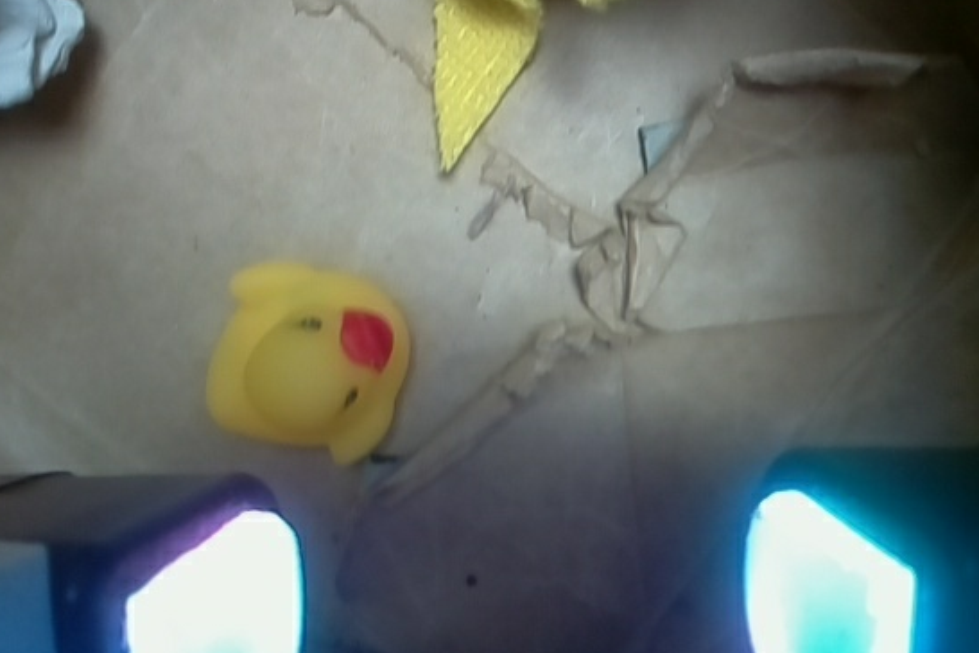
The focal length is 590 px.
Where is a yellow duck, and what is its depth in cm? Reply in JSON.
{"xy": [312, 354], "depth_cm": 8.6}
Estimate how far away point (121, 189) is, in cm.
10.5
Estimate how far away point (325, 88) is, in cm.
10.6
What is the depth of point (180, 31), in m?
0.103
